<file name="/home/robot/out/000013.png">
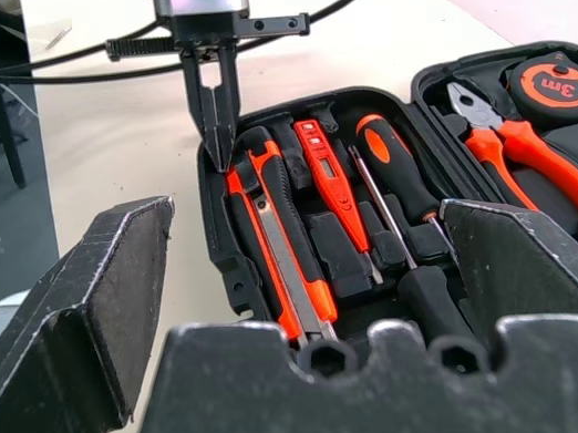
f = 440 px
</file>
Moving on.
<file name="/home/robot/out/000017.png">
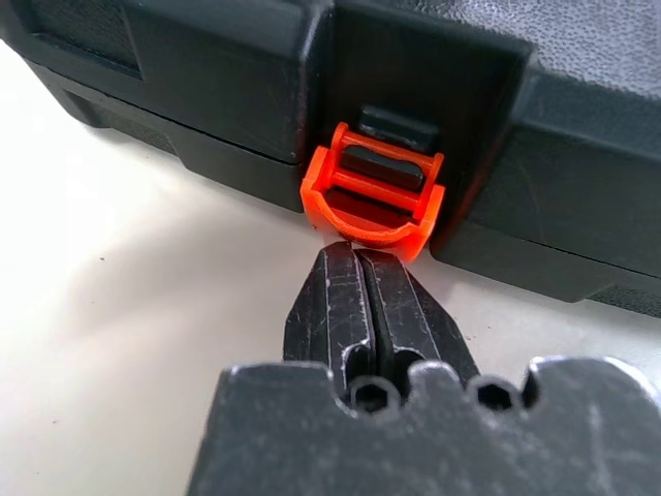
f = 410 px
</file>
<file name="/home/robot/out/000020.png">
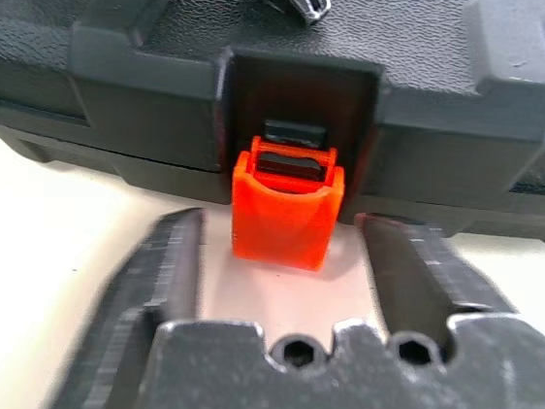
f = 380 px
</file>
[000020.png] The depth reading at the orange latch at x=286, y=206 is 0.100 metres.
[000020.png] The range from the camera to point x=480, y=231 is 0.129 metres.
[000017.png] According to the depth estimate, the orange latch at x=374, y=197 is 0.090 metres from the camera.
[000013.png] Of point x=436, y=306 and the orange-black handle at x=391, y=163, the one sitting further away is the orange-black handle at x=391, y=163.
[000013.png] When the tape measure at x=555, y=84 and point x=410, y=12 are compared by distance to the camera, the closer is the tape measure at x=555, y=84.
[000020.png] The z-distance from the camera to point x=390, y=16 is 0.100 metres.
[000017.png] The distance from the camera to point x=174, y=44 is 0.078 metres.
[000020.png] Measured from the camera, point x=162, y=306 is 0.065 metres away.
